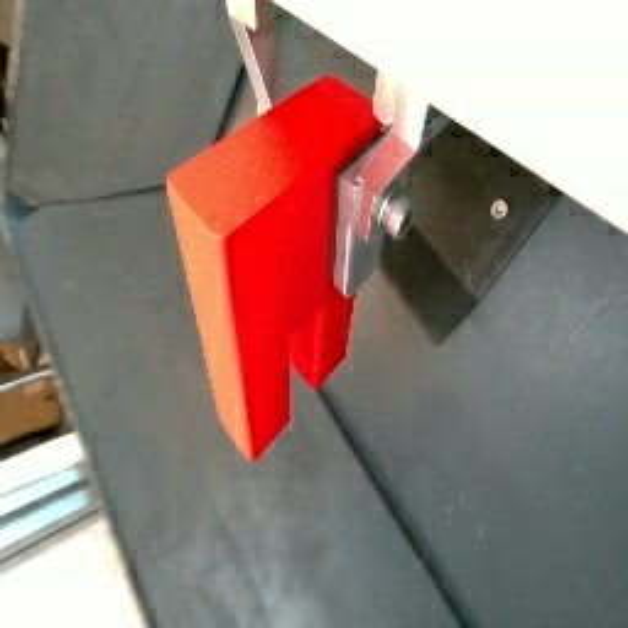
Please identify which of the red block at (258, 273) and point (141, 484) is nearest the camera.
red block at (258, 273)

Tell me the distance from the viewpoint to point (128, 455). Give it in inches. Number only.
14.2

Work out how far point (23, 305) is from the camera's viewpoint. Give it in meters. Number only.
0.868

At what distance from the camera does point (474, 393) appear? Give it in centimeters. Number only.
28.8

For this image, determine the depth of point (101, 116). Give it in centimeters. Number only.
41.9

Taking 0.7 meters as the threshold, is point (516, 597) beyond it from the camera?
no

